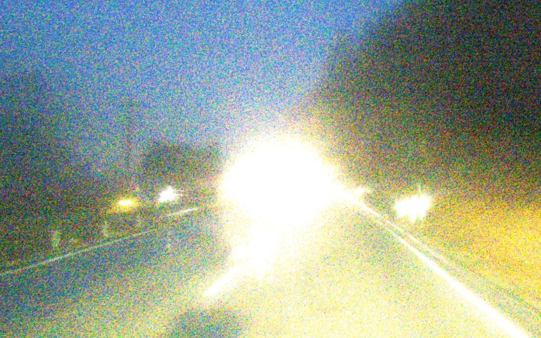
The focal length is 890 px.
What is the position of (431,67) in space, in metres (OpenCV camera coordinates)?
(8.12, -4.93, 44.47)

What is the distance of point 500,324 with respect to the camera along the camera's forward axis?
31.8 ft

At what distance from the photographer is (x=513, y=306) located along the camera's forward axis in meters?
10.7

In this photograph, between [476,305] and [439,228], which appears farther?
[439,228]

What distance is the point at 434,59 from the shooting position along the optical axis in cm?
3798

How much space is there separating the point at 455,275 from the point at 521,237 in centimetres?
344

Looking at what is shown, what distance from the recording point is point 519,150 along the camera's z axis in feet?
101

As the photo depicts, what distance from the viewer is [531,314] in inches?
385

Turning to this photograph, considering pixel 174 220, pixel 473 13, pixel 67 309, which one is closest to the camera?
pixel 67 309

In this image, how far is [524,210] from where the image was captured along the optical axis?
2006cm

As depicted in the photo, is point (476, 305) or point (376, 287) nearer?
point (476, 305)

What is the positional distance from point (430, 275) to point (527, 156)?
1544 cm

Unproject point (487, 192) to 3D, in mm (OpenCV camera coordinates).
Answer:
(6619, 694, 26667)

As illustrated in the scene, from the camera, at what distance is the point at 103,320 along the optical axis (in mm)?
9800

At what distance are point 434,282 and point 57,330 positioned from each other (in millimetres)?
6367

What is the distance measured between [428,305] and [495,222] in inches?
424

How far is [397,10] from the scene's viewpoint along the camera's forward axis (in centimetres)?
4490

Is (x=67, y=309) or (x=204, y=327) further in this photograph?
(x=67, y=309)

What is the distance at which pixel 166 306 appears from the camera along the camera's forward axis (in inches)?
427

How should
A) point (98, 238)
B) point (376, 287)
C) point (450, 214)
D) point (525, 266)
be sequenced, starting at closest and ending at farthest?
point (376, 287) → point (525, 266) → point (98, 238) → point (450, 214)

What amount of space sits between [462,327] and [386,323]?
0.84 m

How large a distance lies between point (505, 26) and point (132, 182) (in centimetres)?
3161

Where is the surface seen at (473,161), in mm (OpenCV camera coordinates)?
(9081, -314, 39167)
